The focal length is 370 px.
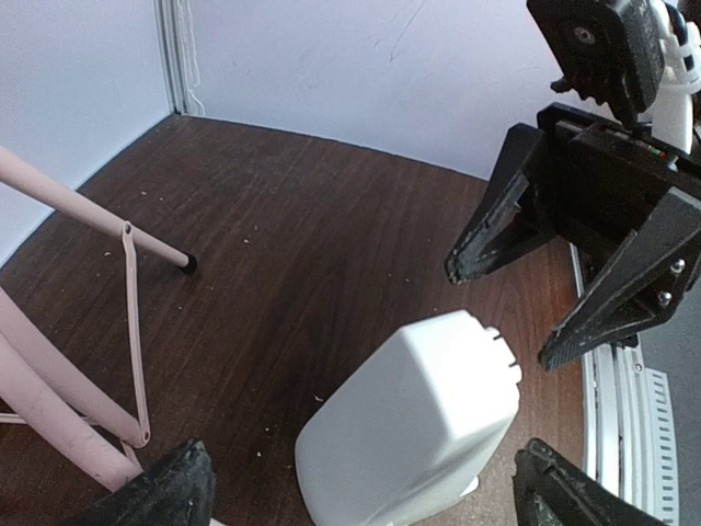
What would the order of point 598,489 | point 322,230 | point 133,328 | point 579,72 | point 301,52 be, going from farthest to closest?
point 301,52, point 322,230, point 133,328, point 579,72, point 598,489

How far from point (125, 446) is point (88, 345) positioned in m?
0.149

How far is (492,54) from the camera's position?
44.2 centimetres

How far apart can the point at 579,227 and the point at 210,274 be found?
331mm

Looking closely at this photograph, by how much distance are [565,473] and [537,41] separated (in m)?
0.539

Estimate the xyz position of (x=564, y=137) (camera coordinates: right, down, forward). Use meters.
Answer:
(0.099, -0.066, 0.152)

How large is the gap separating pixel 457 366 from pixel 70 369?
0.593 feet

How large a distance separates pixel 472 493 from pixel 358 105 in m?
0.560

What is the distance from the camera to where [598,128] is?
0.132 metres

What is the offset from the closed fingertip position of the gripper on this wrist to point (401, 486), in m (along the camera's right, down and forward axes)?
(0.013, 0.018, 0.016)

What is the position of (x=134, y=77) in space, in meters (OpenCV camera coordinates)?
(-0.389, -0.339, 0.493)

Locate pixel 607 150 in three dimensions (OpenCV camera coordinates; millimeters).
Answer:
(101, -50, 122)

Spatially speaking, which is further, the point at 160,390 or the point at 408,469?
the point at 160,390

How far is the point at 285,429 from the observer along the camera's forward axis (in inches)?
10.64

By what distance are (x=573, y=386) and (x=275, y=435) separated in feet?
0.927

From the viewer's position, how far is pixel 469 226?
15.3 centimetres

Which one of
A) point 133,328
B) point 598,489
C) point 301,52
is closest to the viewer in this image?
point 598,489

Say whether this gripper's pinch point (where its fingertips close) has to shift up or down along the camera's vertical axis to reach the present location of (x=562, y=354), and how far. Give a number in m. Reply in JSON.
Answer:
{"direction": "up", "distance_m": 0.025}

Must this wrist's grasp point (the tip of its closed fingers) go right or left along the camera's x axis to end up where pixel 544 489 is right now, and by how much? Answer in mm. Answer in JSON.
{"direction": "right", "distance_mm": 46}

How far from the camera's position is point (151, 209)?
0.417m

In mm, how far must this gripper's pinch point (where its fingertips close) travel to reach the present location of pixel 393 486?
29

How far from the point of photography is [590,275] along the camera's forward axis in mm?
399

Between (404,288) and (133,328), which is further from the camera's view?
(404,288)

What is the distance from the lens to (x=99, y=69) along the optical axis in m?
0.416

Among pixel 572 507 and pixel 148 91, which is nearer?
pixel 572 507

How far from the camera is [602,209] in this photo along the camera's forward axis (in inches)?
5.83

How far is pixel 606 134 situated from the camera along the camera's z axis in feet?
0.420
